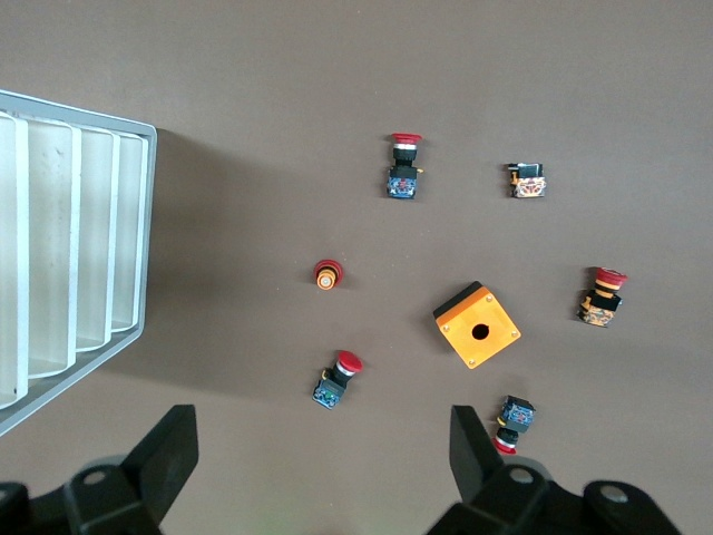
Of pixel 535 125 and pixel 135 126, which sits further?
pixel 535 125

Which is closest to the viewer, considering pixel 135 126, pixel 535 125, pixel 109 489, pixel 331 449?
pixel 109 489

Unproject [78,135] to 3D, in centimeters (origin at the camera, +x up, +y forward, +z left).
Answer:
(13.0, 40.7, 26.8)

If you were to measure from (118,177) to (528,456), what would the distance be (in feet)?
2.22

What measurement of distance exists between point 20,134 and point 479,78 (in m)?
0.48

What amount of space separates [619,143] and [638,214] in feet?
0.32

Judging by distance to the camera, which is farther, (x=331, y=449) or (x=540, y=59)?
(x=331, y=449)

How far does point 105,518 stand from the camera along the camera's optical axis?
0.09 meters

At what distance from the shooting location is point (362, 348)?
0.61 m

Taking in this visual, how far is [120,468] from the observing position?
11.3cm

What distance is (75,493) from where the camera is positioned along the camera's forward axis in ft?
0.33

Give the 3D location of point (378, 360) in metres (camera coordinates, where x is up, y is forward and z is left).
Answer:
(-0.125, 0.616, -0.026)

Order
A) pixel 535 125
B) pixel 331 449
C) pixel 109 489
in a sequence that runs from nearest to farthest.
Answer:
1. pixel 109 489
2. pixel 535 125
3. pixel 331 449

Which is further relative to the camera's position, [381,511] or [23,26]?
[381,511]

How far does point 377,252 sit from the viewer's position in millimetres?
581

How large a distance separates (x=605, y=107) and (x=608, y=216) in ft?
0.45

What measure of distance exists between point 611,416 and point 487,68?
52.1 cm

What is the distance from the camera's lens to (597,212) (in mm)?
566

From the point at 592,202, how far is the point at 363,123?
1.035 ft

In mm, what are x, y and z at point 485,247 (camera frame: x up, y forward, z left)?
(33, 578, -168)

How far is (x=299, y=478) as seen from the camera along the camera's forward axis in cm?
66.2

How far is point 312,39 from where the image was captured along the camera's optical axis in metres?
0.52

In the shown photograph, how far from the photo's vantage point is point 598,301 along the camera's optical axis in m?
0.57
